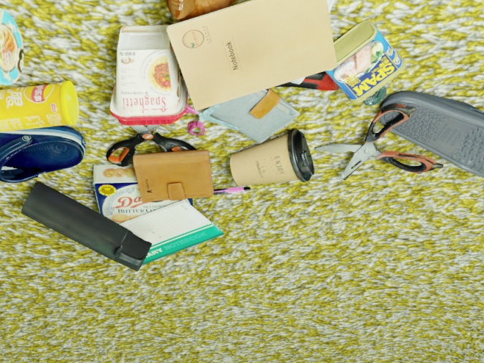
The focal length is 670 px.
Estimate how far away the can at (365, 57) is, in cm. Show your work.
Edge pixels: (340, 36), (383, 87)
Actual size across the view ≈ 10.0 cm
Size in pixels = √((383 − 340)² + (87 − 36)²) = 67 px
Depth = focal length × actual size / size in pixels = 670 × 10.0 / 67 = 100.0 cm
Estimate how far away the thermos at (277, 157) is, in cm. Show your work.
Edge pixels: (231, 175), (310, 152)
Actual size across the view ≈ 14.3 cm
Size in pixels = √((310 − 231)² + (175 − 152)²) = 82 px
Depth = focal length × actual size / size in pixels = 670 × 14.3 / 82 = 116.8 cm
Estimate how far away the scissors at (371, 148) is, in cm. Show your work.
Edge pixels: (326, 151), (410, 108)
Actual size across the view ≈ 16.2 cm
Size in pixels = √((410 − 326)² + (151 − 108)²) = 94 px
Depth = focal length × actual size / size in pixels = 670 × 16.2 / 94 = 115.5 cm
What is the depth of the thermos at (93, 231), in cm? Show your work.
Edge pixels: (27, 196), (145, 257)
Actual size across the view ≈ 24.4 cm
Size in pixels = √((145 − 27)² + (257 − 196)²) = 133 px
Depth = focal length × actual size / size in pixels = 670 × 24.4 / 133 = 122.9 cm
